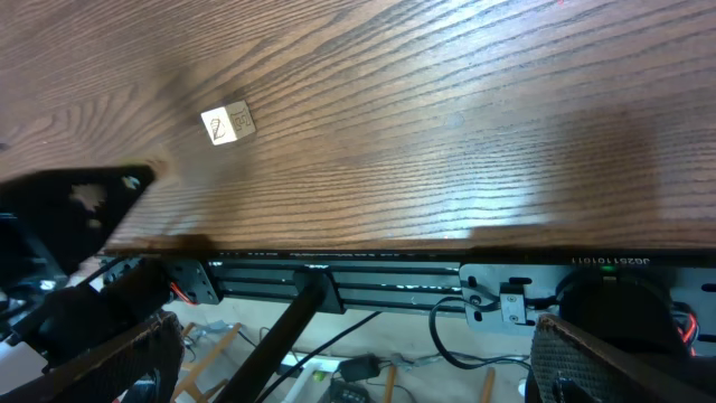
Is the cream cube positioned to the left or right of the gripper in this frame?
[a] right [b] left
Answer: b
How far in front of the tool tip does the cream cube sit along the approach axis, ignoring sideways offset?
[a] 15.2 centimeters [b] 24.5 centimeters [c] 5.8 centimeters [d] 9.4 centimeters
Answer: b
